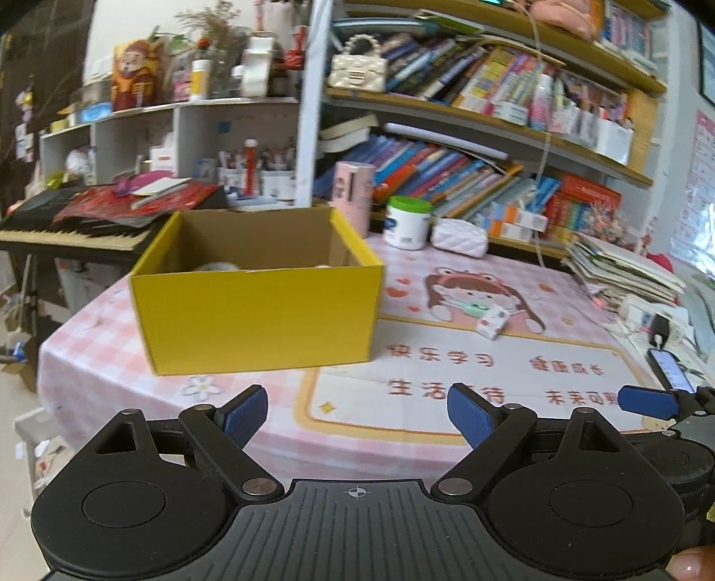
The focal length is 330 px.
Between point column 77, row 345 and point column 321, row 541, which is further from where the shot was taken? Point column 77, row 345
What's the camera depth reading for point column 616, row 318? 56.5 cm
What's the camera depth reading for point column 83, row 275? 99.8 cm
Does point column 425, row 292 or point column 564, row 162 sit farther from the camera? Point column 564, row 162
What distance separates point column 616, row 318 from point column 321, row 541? 76.5 cm
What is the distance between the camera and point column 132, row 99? 68.0 cm
